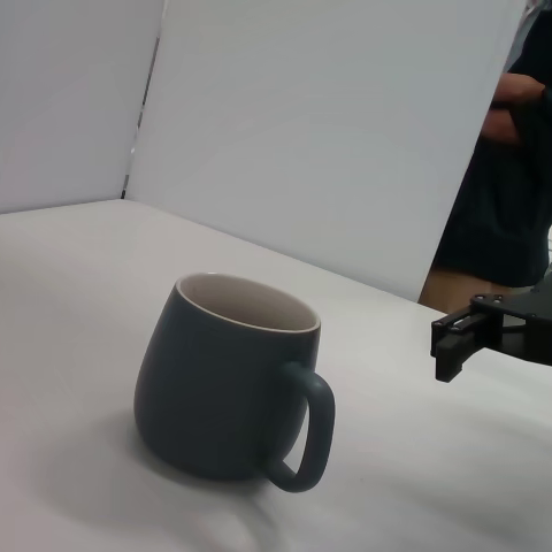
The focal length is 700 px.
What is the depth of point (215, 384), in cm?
34.3
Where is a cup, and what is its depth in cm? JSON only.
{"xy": [227, 375], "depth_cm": 34.2}
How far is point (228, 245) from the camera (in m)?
0.839
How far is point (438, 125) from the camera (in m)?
0.785
